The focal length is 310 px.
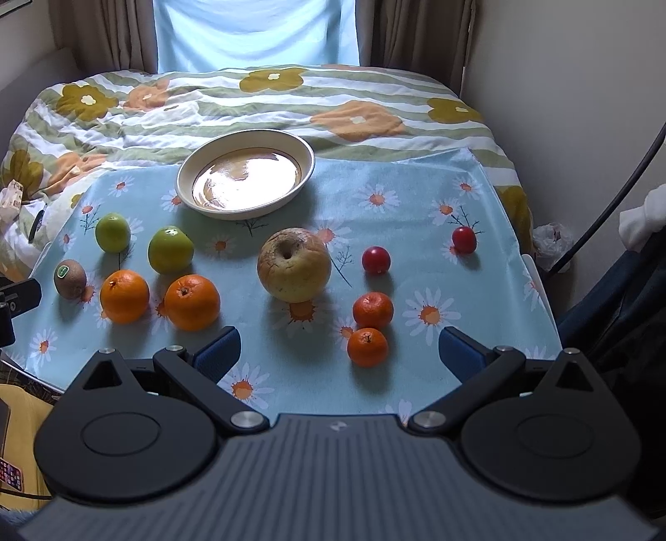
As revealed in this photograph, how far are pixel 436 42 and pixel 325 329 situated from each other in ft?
5.086

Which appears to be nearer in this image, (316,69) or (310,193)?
(310,193)

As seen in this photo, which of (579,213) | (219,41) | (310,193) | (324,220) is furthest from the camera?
(219,41)

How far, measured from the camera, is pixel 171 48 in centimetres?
127.9

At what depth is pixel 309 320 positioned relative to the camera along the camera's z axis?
0.309 m

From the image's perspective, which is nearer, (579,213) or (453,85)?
(579,213)

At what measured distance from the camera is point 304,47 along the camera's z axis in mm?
1388

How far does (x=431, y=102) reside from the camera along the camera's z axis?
104.3 cm

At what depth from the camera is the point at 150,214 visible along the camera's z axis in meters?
0.393

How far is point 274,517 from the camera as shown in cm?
3.3

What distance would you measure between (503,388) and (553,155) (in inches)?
40.36

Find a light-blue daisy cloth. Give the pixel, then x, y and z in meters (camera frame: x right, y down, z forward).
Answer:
(396, 233), at (0.074, -0.028, 0.385)

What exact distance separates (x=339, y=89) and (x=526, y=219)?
800mm

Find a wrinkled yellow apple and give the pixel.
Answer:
[294, 264]

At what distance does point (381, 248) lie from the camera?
337 millimetres

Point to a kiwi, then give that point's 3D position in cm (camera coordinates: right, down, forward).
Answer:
[70,278], at (-33.5, 2.8, 28.2)

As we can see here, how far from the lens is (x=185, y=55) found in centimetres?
132.4

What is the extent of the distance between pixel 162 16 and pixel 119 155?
102.5 centimetres

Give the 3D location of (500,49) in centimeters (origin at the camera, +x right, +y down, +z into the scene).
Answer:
(67.2, -84.6, 92.9)

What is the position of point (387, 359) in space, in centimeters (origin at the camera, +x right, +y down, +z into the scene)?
(4.9, 9.9, 28.5)
